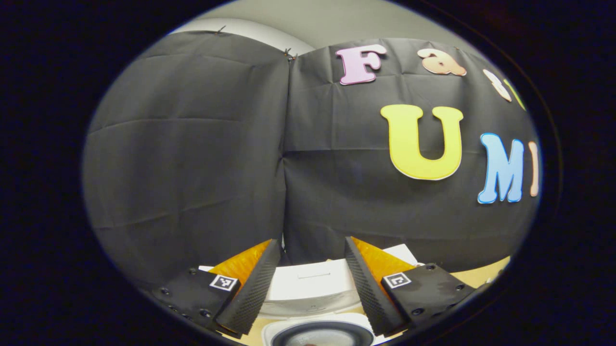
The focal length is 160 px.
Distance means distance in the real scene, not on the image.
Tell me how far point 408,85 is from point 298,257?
117.9cm

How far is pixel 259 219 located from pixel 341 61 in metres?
1.07

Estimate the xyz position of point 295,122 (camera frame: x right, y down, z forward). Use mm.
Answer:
(-79, -331, 795)

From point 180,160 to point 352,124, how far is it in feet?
2.37

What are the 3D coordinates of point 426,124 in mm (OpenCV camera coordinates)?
(435, -215, 422)

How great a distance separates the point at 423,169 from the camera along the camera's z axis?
0.44 meters

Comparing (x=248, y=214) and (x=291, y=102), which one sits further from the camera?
(x=291, y=102)

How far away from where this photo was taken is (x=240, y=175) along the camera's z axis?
656 millimetres

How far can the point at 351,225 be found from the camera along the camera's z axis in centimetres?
62.3

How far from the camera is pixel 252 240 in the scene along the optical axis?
0.71 meters

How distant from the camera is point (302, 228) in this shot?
0.78 metres

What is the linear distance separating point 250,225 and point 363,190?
0.57 metres

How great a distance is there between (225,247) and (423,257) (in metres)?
0.90

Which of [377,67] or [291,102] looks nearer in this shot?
[377,67]

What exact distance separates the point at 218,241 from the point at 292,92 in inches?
39.95

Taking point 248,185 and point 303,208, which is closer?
point 248,185

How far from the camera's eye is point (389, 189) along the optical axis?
0.53 meters

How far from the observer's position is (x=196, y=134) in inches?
18.52

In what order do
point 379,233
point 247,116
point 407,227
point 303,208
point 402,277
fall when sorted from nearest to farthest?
point 402,277
point 407,227
point 379,233
point 247,116
point 303,208

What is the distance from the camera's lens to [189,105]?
41.5 cm

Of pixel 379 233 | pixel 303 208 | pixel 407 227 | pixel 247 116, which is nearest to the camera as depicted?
pixel 407 227

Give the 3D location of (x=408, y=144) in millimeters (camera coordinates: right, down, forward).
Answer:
(362, -127, 470)

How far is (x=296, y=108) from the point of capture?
0.80m
